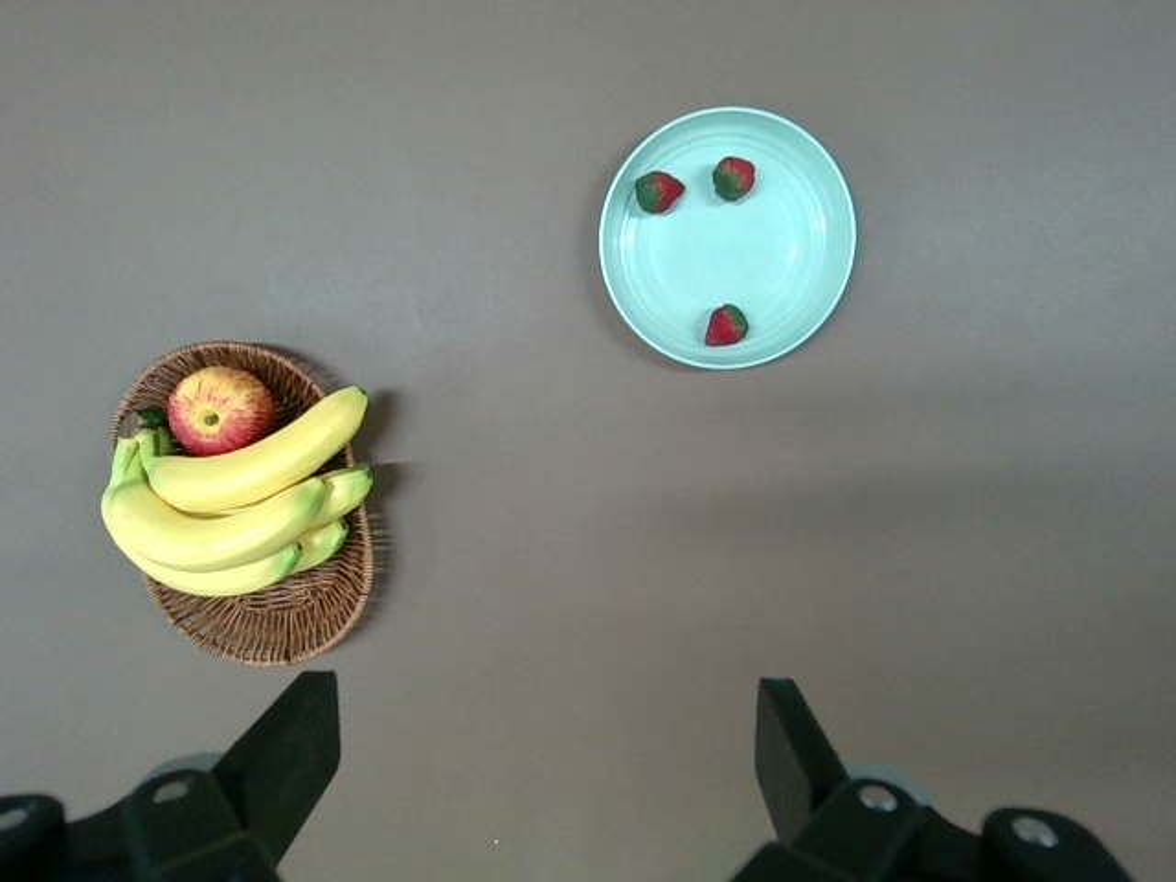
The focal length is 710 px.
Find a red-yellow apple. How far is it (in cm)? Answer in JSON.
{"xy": [223, 408], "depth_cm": 54.1}
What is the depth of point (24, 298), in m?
0.600
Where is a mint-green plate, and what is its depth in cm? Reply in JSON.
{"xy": [768, 252], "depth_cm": 57.3}
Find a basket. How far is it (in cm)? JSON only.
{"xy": [287, 623], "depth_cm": 62.3}
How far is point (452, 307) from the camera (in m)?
0.591
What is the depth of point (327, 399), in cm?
55.0
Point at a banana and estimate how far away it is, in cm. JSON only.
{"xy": [197, 486], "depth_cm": 53.2}
